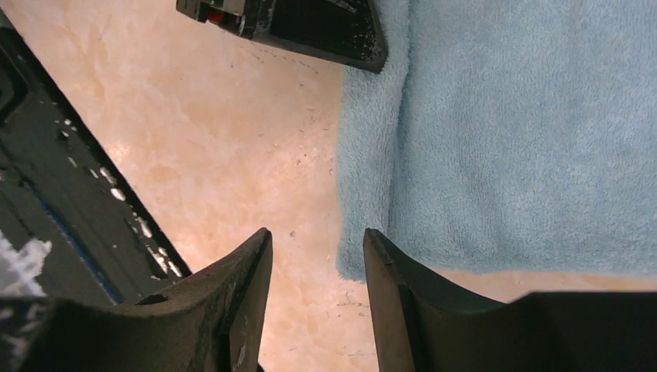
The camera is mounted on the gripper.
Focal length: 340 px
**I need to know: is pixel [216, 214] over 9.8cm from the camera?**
yes

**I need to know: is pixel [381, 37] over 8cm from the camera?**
yes

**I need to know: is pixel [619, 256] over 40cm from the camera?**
no

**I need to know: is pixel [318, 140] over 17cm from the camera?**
yes

